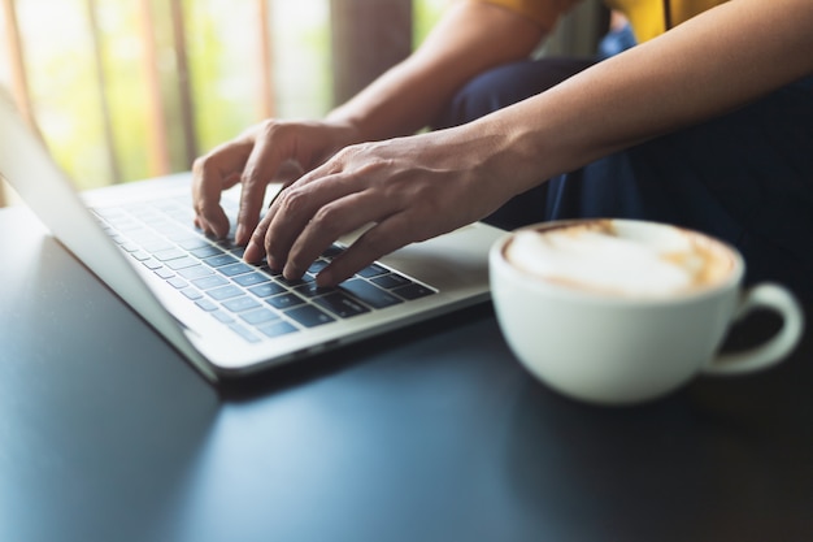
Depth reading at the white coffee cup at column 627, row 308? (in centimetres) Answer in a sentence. The image puts the white coffee cup at column 627, row 308 at a depth of 47.8 cm.
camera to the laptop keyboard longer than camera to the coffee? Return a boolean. true
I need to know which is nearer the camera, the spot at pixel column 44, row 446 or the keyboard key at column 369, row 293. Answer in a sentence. In the comparison between the spot at pixel column 44, row 446 and the keyboard key at column 369, row 293, the closer to the camera is the spot at pixel column 44, row 446.
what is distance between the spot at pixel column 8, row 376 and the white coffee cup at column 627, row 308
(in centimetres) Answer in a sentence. A string stretched from the spot at pixel column 8, row 376 to the white coffee cup at column 627, row 308 would measure 31.3 cm.
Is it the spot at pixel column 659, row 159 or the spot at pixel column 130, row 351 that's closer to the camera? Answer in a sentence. Between the spot at pixel column 659, row 159 and the spot at pixel column 130, row 351, the one that comes first in depth is the spot at pixel column 130, row 351.
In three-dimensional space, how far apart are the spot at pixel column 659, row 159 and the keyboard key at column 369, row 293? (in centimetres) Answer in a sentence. The keyboard key at column 369, row 293 lies at a distance from the spot at pixel column 659, row 159 of about 32.5 cm.
